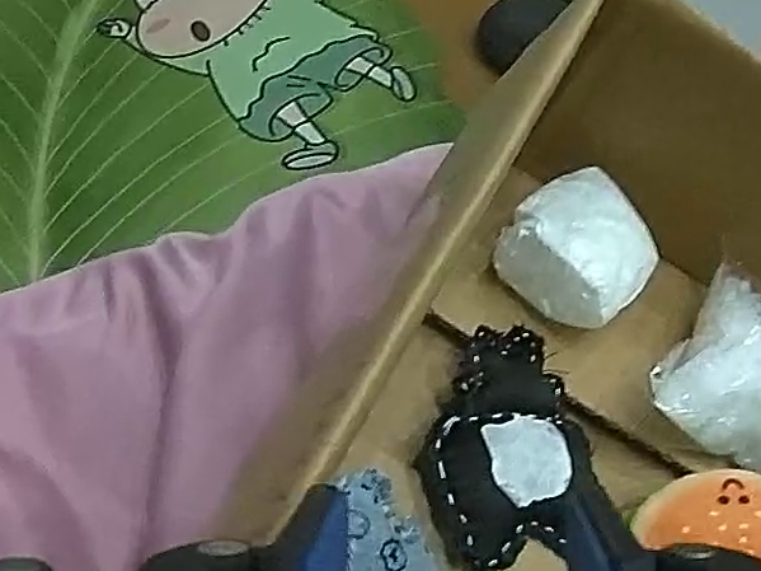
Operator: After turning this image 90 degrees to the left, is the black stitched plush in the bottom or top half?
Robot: top
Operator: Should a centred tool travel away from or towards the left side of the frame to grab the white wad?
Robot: away from
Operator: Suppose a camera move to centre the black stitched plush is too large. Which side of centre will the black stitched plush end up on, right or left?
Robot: left
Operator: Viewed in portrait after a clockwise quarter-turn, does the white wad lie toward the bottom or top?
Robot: bottom
